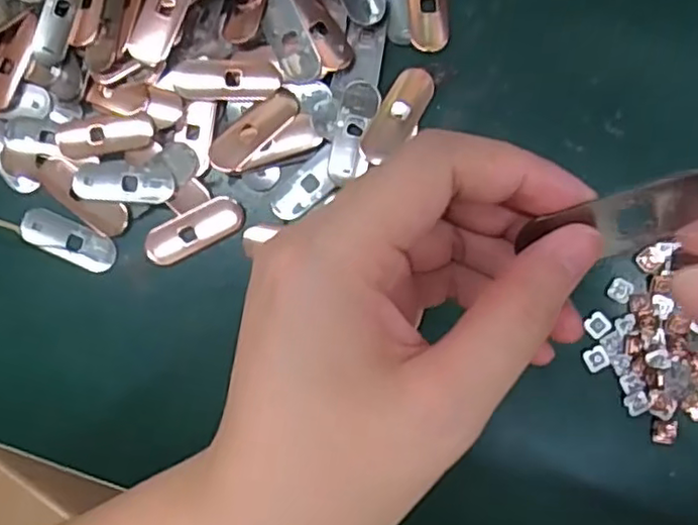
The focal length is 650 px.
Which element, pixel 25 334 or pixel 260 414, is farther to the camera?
pixel 25 334

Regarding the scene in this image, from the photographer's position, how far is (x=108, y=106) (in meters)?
0.318

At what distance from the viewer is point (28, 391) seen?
32.3cm

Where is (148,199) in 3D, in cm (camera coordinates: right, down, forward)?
(-9.7, -3.1, 31.5)

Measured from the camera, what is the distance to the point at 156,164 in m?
0.314

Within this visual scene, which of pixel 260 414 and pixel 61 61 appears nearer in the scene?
pixel 260 414

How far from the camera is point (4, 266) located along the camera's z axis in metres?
0.322

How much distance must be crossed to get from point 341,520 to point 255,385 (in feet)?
0.119

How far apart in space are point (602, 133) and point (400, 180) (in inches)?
7.85

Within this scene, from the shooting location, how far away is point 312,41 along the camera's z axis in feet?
1.015

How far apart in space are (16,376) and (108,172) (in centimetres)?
11.2

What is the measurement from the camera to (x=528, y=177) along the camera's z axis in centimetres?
15.1

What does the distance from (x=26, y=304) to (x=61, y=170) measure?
6.9 cm

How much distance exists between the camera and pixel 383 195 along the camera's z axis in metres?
0.142

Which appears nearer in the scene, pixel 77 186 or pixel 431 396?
pixel 431 396

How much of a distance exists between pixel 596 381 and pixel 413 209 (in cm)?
20.1

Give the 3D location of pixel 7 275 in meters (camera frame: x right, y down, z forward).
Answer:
(-0.169, 0.006, 0.322)

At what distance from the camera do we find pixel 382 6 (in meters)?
0.304

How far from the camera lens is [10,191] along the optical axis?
32.2cm

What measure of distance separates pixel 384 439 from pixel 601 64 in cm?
24.0

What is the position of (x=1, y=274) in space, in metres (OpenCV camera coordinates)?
(-0.173, 0.006, 0.323)
